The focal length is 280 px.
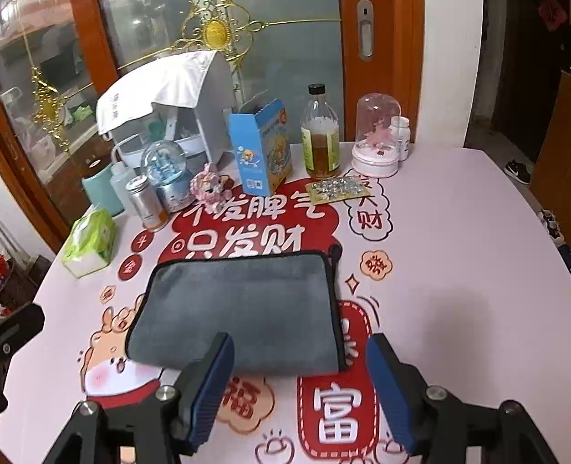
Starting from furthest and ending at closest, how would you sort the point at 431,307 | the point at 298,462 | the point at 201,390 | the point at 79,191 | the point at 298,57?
1. the point at 79,191
2. the point at 298,57
3. the point at 431,307
4. the point at 298,462
5. the point at 201,390

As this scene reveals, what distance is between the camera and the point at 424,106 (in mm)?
608

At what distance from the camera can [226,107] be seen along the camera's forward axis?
0.65 meters

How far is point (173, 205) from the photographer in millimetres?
541

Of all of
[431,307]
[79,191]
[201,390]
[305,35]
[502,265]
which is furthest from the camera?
[79,191]

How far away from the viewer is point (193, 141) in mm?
574

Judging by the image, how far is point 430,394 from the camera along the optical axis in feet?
0.22

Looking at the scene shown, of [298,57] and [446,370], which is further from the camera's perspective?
[298,57]

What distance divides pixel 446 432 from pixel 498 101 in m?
3.55

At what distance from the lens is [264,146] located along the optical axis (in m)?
0.49

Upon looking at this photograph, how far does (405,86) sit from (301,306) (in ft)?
1.90

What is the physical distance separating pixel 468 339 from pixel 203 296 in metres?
0.38

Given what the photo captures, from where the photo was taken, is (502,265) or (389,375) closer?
(389,375)

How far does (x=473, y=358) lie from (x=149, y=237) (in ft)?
1.97

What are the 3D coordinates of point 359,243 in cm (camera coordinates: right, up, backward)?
(11.9, -1.7, -44.0)

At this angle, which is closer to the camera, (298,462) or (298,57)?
(298,462)

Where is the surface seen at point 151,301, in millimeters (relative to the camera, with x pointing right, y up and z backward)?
(-208, -101, -384)

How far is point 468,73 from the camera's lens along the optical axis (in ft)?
1.69

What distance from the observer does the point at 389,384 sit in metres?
0.08

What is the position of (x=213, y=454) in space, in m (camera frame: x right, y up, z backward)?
(-0.088, -0.251, -0.236)

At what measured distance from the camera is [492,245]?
399 millimetres

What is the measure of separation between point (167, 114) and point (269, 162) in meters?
0.27

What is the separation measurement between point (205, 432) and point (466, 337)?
14.06 inches
